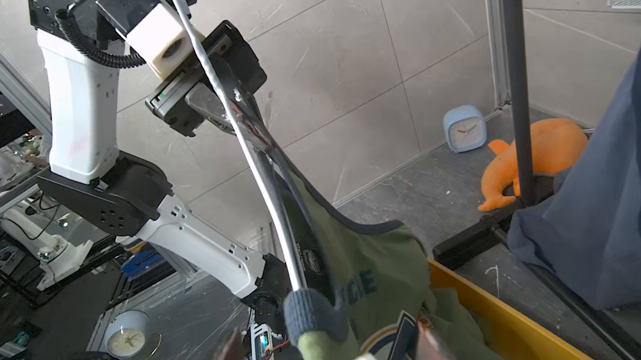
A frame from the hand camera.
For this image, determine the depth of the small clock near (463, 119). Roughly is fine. 74 centimetres.
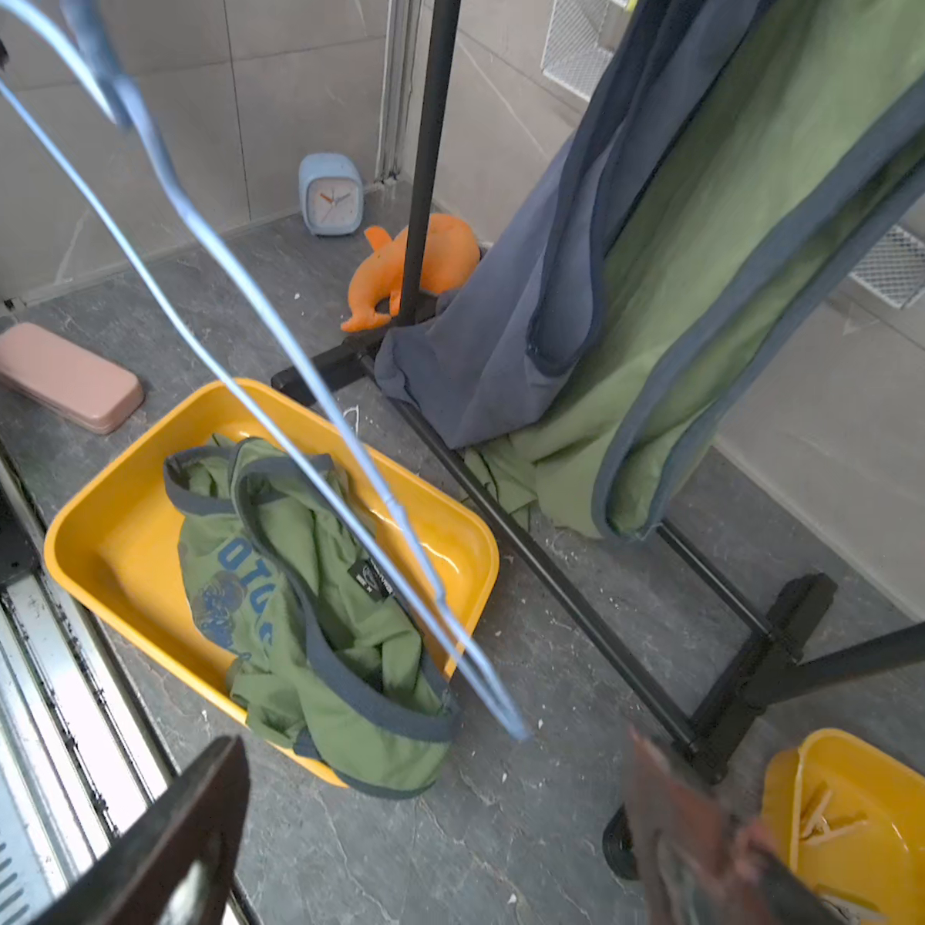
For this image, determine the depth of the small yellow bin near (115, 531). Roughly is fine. 49 centimetres.
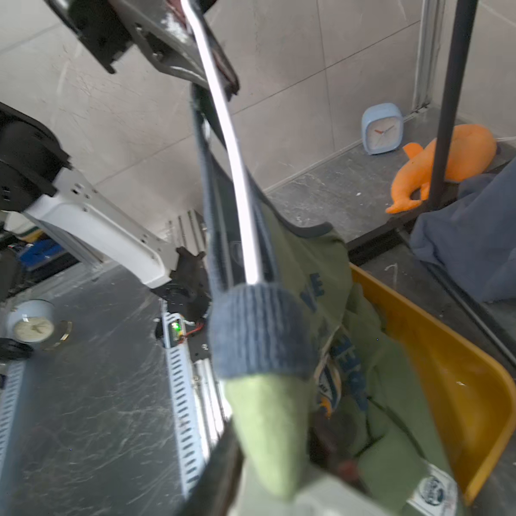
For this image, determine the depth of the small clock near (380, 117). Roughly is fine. 67 centimetres.
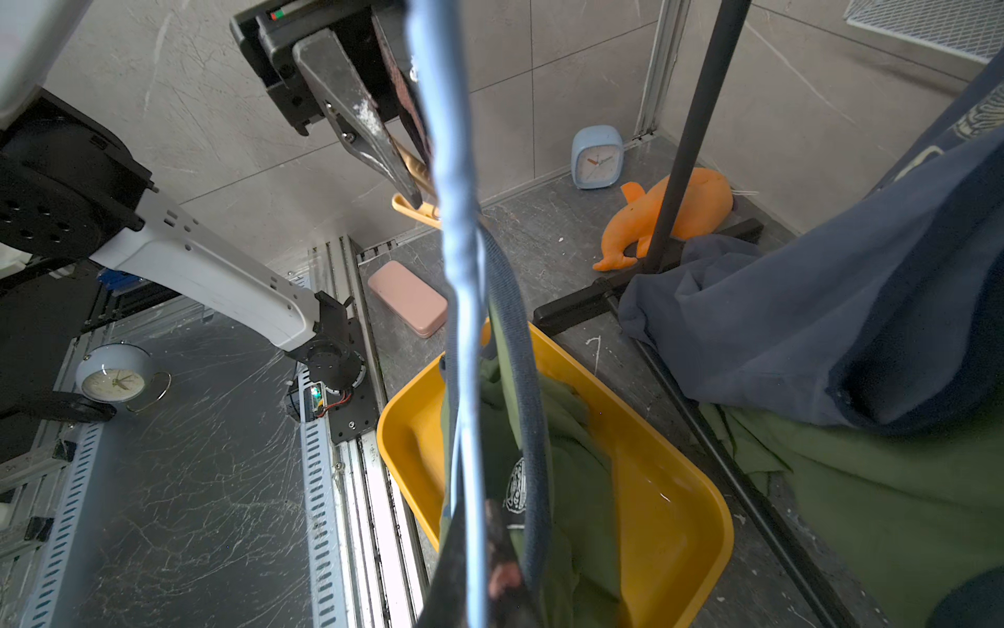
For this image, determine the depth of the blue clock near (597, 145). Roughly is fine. 64 centimetres.
